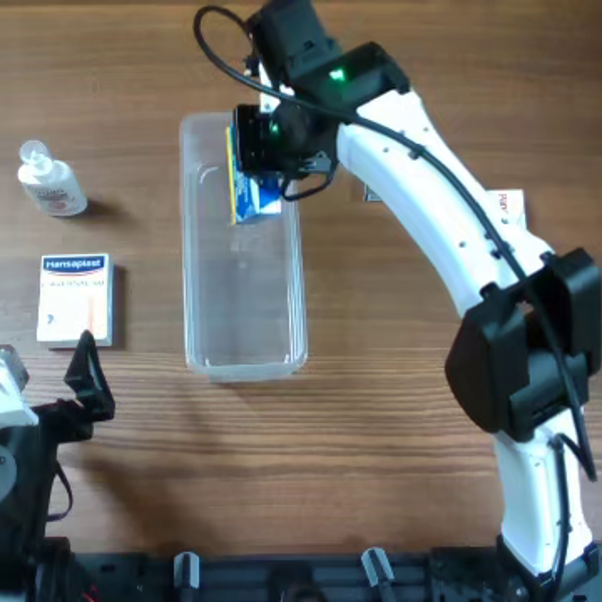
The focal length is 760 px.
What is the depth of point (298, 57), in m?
0.632
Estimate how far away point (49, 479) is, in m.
0.679
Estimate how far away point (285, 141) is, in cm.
70.8
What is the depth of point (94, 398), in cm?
70.5
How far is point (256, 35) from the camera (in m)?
0.659
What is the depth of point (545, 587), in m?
0.667
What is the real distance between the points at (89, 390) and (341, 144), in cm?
32.2
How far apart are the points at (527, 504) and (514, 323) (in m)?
0.209
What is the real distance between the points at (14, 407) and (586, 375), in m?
0.485
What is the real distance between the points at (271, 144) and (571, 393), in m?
0.354
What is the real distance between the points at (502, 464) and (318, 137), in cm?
30.5
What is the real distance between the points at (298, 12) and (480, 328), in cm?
31.6
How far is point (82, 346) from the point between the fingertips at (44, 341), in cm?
6.1
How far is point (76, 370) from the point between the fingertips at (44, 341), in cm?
8.8
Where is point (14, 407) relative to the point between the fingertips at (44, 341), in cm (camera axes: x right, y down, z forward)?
-0.7, 5.6, -7.1
